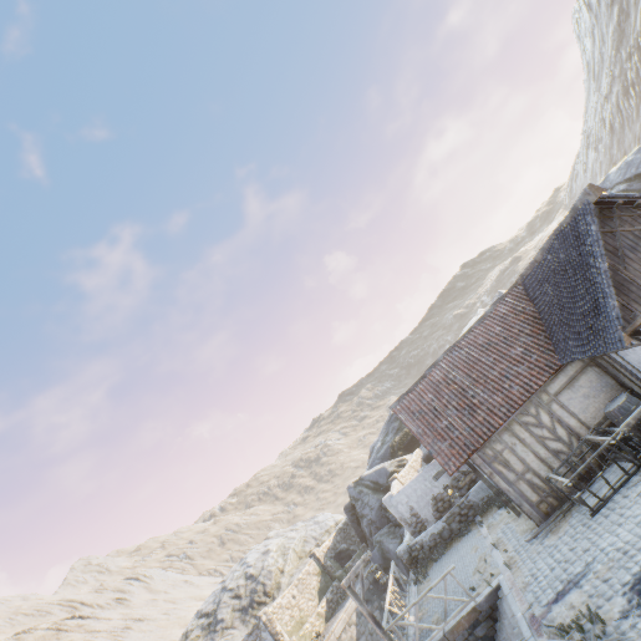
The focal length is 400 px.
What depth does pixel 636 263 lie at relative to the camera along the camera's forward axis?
401 inches

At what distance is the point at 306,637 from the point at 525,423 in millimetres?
19796

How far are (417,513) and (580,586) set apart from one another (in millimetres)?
11240

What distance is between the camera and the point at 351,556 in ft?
100.0

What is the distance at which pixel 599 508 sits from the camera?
1122cm

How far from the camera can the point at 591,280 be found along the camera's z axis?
10.6 m

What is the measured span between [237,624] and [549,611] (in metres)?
28.2

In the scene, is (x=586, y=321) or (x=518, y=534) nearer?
(x=586, y=321)

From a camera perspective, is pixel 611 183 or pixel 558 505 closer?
pixel 558 505

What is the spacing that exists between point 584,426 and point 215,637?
100 feet

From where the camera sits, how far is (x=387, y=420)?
123 ft

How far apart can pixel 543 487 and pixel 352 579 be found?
702 cm

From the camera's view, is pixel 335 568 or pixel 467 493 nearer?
pixel 467 493

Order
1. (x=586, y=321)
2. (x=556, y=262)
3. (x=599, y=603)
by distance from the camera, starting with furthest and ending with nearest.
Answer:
(x=556, y=262) → (x=586, y=321) → (x=599, y=603)

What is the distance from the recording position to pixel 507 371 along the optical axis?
1485 cm

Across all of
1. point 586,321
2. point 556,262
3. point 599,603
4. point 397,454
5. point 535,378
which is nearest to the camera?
point 599,603

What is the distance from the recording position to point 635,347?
11097 mm

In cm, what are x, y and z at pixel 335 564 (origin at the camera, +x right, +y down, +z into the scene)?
(109, 1787, 2959)

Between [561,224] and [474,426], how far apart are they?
7240 millimetres

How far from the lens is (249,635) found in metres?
23.8

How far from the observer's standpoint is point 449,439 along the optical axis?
1461 centimetres

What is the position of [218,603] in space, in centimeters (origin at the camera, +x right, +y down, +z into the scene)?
(-855, 2361, 3364)

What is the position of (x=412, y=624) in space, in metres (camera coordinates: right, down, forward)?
(2.90, 9.56, 12.79)
